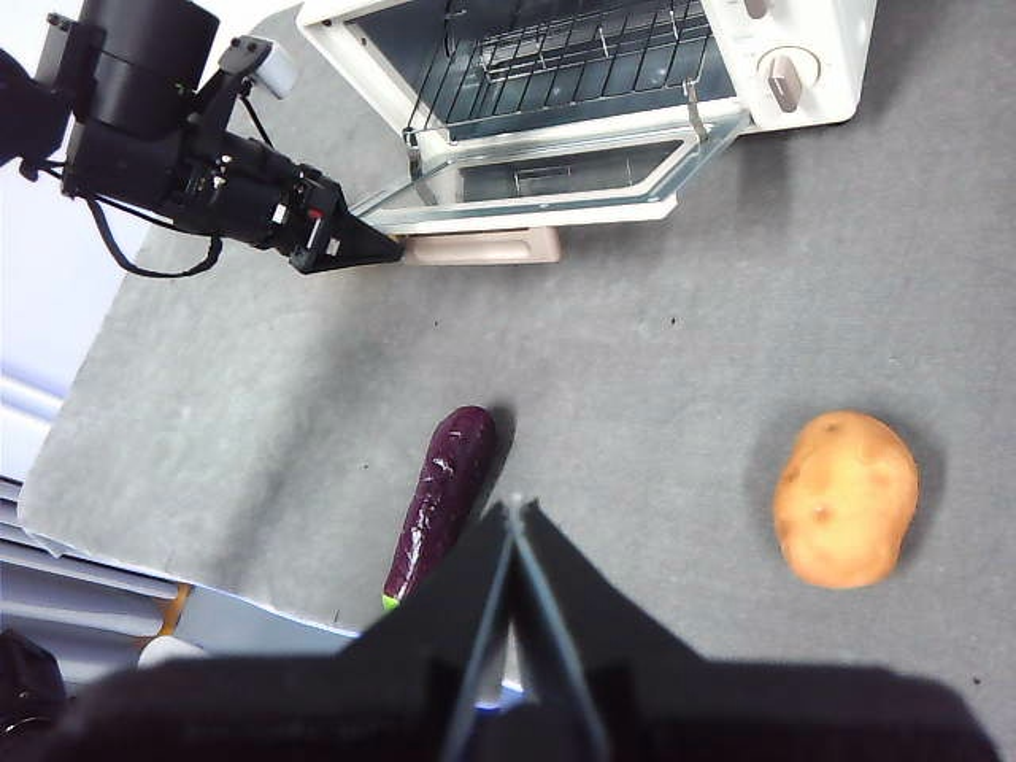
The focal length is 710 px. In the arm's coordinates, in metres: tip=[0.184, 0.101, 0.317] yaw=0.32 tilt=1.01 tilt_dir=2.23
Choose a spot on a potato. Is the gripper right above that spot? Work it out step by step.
Potato: pixel (846, 497)
Going straight down, the gripper lands at: (799, 712)
Offset right in the picture ≈ 0.049 m
Offset up in the picture ≈ 0.086 m
Picture right, in the arm's axes = (cos(yaw), sin(yaw)) = (cos(0.32), sin(0.32)) = (0.949, 0.315)
Picture up, in the arm's axes = (-sin(yaw), cos(yaw)) = (-0.315, 0.949)
Move = offset right * picture right + offset up * picture up = 0.049 * (0.949, 0.315) + 0.086 * (-0.315, 0.949) = (0.019, 0.097) m
Target = tip + move = (0.184, 0.101) + (0.019, 0.097) = (0.203, 0.198) m
Length of the move = sqrt(0.019^2 + 0.097^2) = 0.099 m
Lined up (within 0.02 m)? 0.099 >= 0.02, so no
